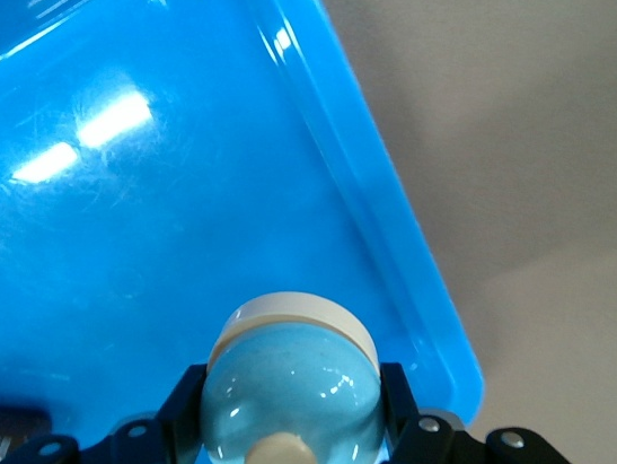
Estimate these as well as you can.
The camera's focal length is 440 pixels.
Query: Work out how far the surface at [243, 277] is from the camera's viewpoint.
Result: Looks like 8.3 inches.
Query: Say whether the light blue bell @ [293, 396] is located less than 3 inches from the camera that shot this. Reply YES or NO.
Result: NO.
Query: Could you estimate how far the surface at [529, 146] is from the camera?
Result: Depth: 7.2 inches.
